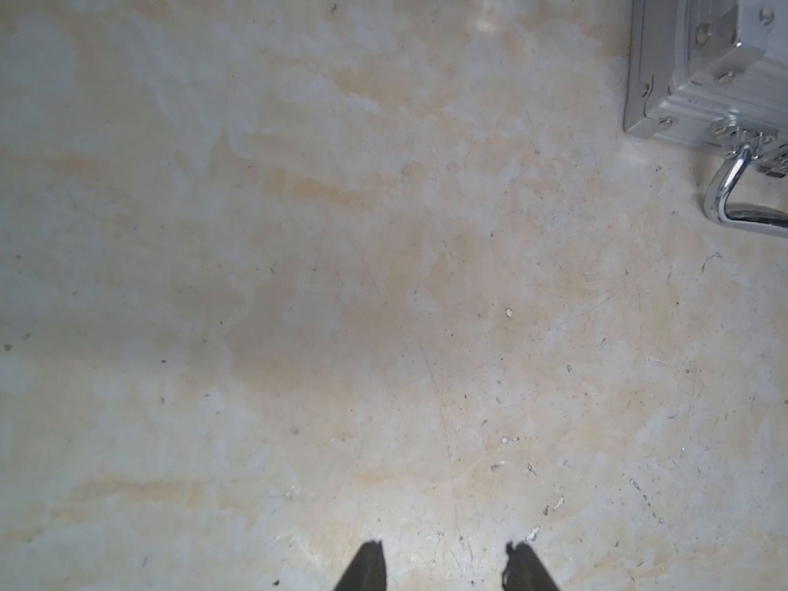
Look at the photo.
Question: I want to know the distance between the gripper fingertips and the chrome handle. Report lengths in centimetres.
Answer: 25.6 centimeters

